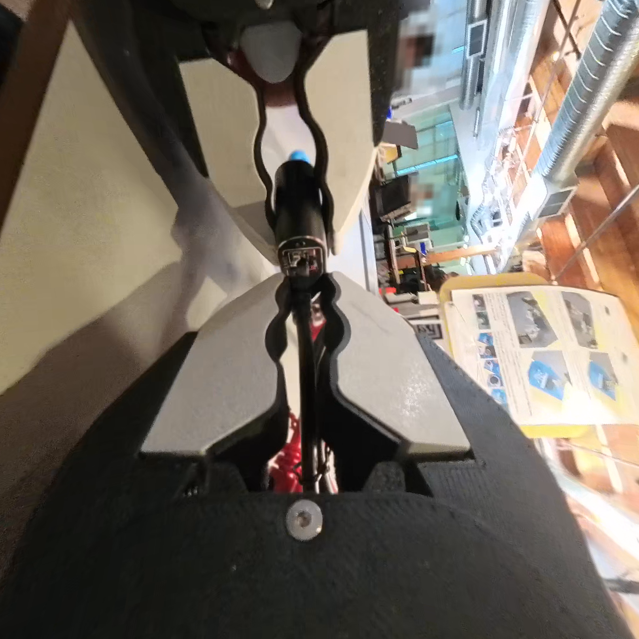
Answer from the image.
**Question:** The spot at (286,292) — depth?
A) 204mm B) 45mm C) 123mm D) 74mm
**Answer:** C)

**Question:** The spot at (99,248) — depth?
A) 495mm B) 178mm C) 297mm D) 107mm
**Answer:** D)

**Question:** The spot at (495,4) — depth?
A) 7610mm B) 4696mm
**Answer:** B)

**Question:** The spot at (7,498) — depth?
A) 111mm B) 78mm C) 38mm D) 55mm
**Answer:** B)

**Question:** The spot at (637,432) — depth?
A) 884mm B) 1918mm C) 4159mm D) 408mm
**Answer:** C)

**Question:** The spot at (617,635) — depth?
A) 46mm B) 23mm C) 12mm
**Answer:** A)

